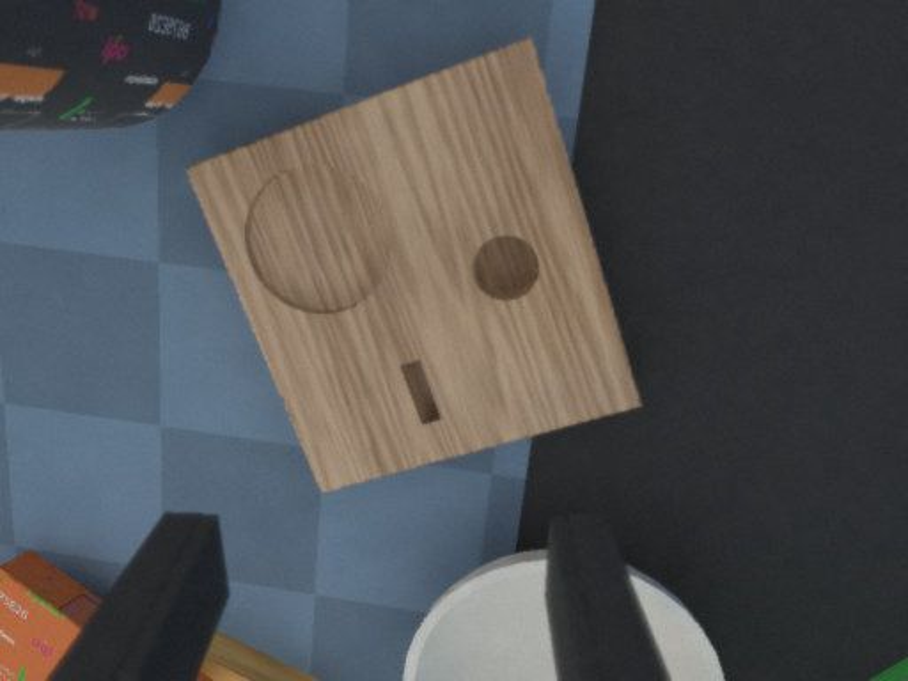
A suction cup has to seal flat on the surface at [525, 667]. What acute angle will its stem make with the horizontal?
90 deg.
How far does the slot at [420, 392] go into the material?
7 millimeters.
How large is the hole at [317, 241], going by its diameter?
36 millimeters.
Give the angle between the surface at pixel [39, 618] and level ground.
12 deg.
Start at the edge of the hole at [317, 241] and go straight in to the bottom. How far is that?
4 millimeters.
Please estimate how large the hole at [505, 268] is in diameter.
16 millimeters.
